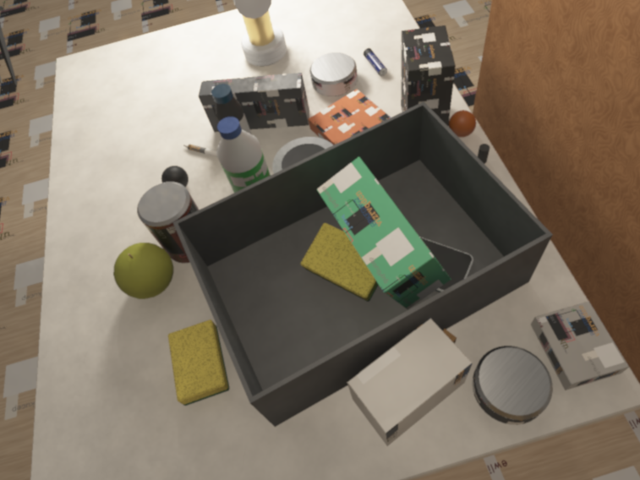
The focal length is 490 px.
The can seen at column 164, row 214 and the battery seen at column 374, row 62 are 48.7 centimeters apart.
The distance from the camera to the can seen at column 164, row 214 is 66.0 centimeters.
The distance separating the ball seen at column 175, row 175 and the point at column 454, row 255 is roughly 44.8 centimeters.
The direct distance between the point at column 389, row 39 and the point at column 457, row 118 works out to 28.2 centimeters.
